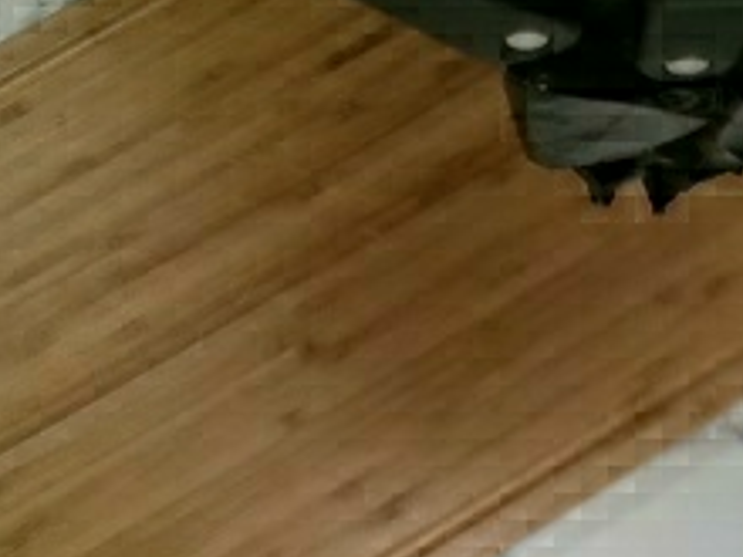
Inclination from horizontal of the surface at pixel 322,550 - 2°
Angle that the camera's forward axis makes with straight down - 18°
